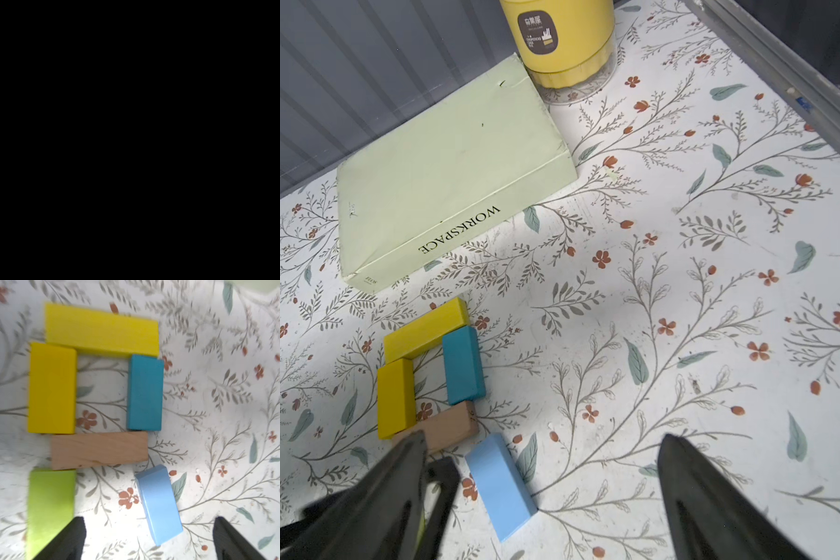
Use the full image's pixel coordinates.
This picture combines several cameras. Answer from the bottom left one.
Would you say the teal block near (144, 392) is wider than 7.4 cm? No.
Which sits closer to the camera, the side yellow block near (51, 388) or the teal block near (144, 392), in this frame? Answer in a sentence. Of the side yellow block near (51, 388) and the teal block near (144, 392), the shallower in depth is the side yellow block.
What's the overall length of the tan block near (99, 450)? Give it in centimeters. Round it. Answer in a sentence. The overall length of the tan block near (99, 450) works out to 7 cm.
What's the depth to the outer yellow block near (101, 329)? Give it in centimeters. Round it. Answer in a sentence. The distance between the lens and the outer yellow block near (101, 329) is 13 cm.
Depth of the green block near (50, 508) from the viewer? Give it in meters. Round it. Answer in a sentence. The distance between the lens and the green block near (50, 508) is 0.12 m.
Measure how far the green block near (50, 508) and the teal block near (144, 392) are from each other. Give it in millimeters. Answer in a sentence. The direct distance between the green block near (50, 508) and the teal block near (144, 392) works out to 110 mm.
